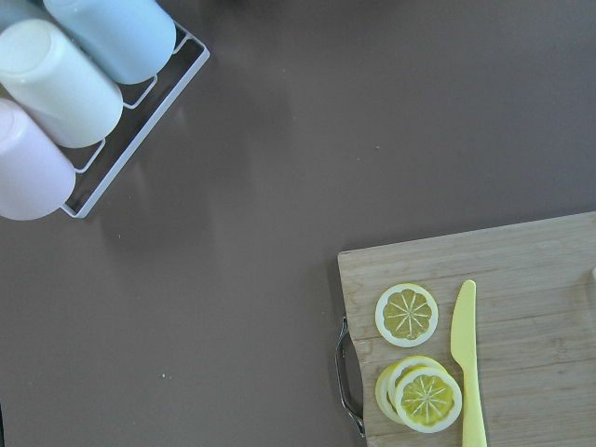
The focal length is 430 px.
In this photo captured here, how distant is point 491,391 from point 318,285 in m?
0.186

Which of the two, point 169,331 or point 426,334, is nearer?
point 426,334

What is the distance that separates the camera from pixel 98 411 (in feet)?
1.493

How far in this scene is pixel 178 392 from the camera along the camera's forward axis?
1.466ft

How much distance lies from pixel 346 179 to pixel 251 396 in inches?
9.46

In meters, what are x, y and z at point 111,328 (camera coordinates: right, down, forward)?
(-0.199, 0.109, 0.460)

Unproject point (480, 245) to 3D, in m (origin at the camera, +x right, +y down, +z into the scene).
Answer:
(0.172, 0.018, 0.409)

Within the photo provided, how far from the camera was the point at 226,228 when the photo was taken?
45.4cm

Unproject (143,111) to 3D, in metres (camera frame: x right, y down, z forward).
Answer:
(-0.167, -0.124, 0.469)

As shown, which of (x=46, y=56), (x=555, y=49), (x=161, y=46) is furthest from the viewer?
(x=555, y=49)

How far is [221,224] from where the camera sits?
45.5 centimetres

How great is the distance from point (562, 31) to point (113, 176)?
1.594ft

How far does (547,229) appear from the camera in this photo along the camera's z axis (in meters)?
0.403

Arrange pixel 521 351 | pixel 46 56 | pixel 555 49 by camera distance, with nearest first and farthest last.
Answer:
pixel 46 56 → pixel 521 351 → pixel 555 49

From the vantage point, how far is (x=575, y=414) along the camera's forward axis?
0.388 metres

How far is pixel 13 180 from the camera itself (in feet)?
1.098

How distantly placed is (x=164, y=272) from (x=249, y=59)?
0.802ft

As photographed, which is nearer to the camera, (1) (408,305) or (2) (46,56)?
(2) (46,56)

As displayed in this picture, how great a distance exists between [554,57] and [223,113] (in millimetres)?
338

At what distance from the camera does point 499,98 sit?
43.1 centimetres

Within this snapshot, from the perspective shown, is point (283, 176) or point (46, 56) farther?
point (283, 176)

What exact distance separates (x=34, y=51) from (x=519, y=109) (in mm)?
426

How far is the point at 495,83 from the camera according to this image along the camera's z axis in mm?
432
